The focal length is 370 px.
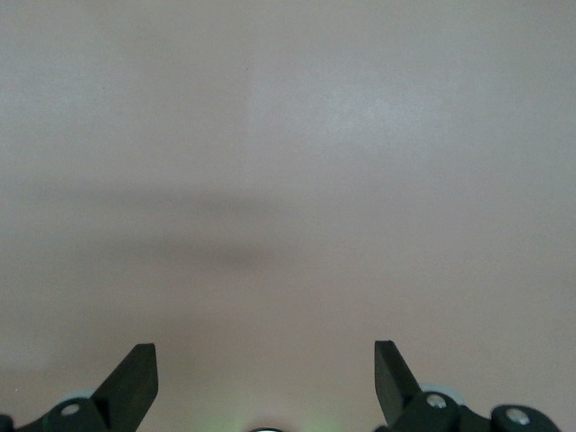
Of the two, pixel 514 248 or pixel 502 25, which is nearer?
pixel 502 25

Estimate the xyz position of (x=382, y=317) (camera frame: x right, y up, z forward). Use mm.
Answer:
(170, -184, 668)

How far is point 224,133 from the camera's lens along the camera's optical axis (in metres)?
0.62

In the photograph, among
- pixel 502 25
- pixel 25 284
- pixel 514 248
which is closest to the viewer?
pixel 502 25

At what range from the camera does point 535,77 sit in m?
0.58

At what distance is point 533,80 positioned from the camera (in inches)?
22.96

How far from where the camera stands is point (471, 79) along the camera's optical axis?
1.926 feet

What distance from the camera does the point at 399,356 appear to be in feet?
0.43

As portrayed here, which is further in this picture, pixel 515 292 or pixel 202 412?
pixel 202 412

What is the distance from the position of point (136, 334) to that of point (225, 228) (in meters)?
0.27

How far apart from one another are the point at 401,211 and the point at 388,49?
265 millimetres

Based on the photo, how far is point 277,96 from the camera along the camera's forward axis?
0.60 metres

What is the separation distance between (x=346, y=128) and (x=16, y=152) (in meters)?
0.57

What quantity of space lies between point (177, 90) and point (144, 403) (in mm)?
562

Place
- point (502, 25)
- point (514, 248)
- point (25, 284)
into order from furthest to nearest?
point (25, 284) → point (514, 248) → point (502, 25)

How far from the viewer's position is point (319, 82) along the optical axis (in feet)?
1.96

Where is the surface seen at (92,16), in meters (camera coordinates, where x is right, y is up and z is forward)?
(-0.317, 0.323, 0.594)

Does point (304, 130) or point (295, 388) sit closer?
point (304, 130)

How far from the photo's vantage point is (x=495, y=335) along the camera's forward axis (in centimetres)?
66.6

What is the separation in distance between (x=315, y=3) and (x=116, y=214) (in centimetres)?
48.6

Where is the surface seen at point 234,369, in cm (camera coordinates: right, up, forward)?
(-10.0, -28.9, 69.8)

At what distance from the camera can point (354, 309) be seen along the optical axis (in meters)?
0.67

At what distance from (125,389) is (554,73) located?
0.72m
